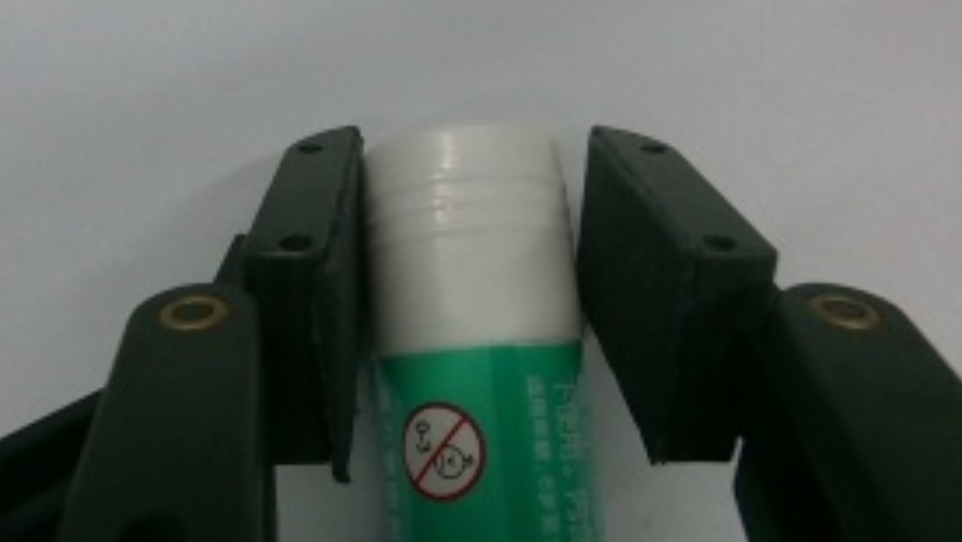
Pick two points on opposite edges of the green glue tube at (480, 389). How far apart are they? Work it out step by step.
Physical size ≈ 2.2 cm
Opposite edges: (378, 397), (577, 382)
Size in pixels = sqrt((577 - 378)^2 + (397 - 382)^2) = 200 px
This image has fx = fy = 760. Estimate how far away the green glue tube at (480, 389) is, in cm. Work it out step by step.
Distance = focal length * physical size / size in pixels = 760 * 2.2 / 200 = 8.4 cm
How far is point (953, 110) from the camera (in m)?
0.113
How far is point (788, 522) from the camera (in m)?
0.066
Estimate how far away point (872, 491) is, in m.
0.051
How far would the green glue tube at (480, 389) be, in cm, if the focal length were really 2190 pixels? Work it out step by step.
Distance = focal length * physical size / size in pixels = 2190 * 2.2 / 200 = 24.1 cm
